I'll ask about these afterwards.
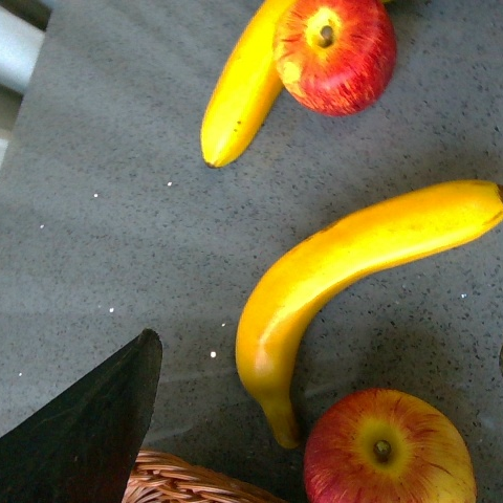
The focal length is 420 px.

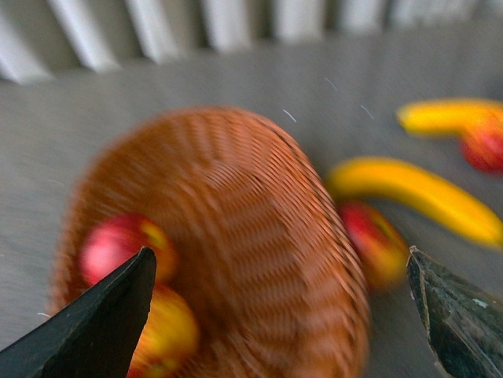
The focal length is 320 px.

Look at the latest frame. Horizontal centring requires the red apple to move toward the right.
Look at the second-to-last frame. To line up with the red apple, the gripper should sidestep right.
